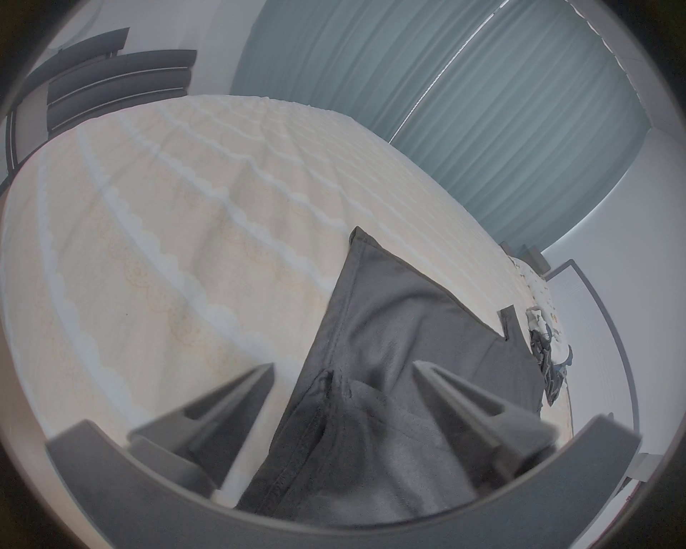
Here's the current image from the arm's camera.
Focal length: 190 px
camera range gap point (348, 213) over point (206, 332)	149mm
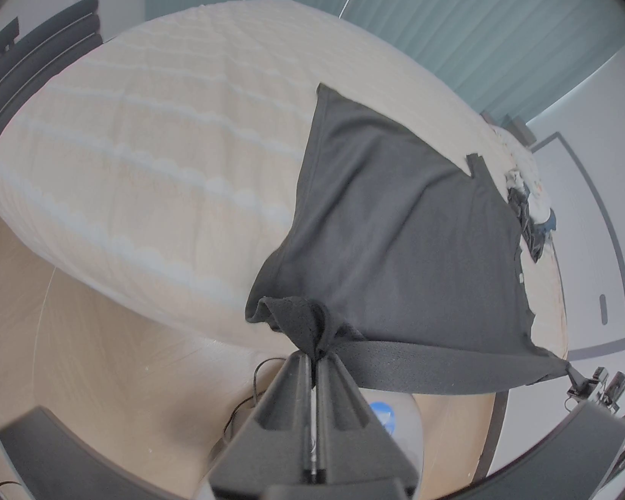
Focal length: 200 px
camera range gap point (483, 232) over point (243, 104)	102mm
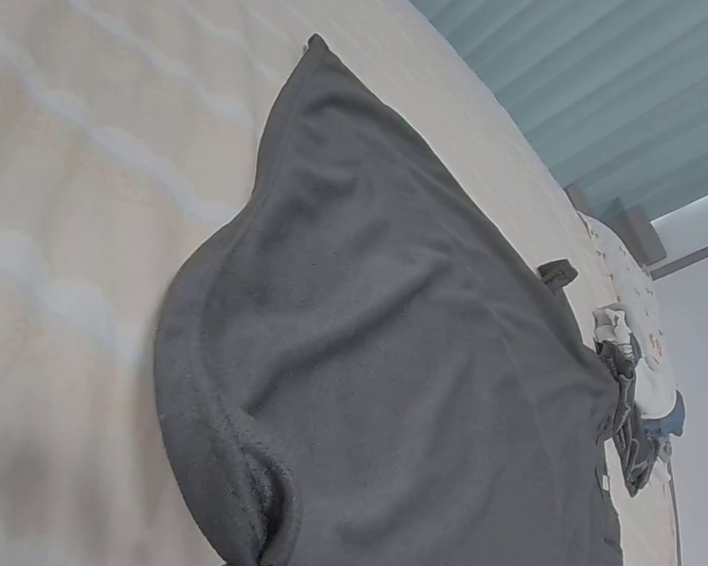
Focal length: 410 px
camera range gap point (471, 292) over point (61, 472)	241mm
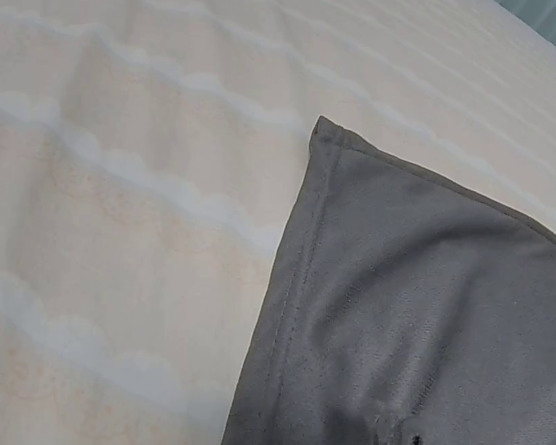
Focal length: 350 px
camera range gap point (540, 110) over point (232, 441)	283mm
